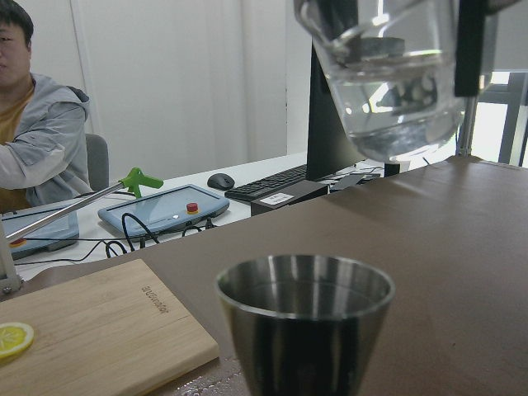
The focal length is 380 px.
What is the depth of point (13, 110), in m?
1.186
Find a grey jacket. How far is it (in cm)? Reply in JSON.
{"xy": [44, 158], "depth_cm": 114.2}
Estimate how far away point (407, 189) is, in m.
0.906
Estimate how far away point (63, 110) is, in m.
1.230
